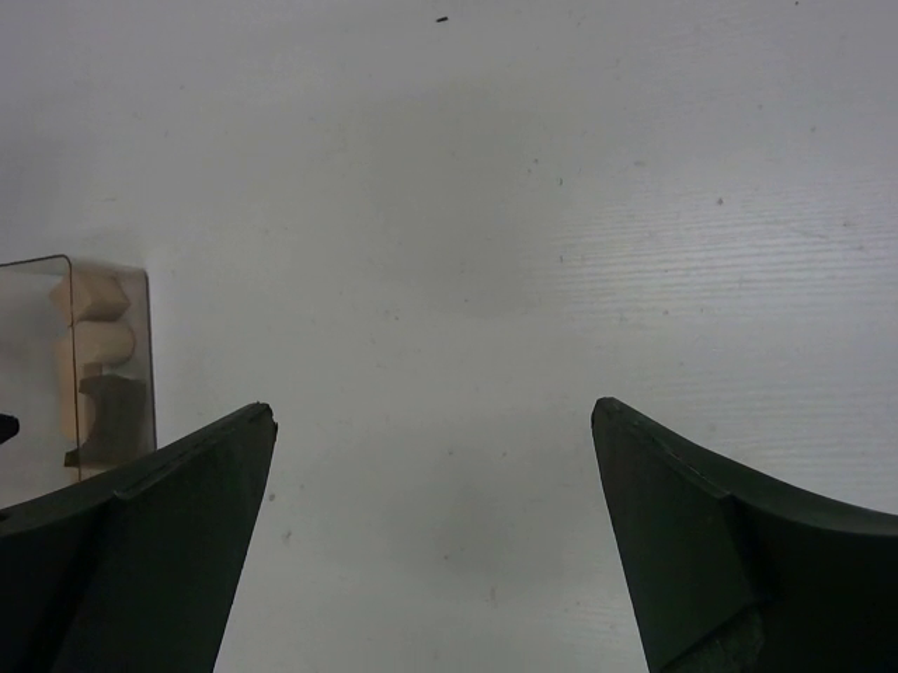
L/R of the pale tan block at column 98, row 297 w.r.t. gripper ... Left.
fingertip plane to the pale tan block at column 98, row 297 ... 19.0cm.
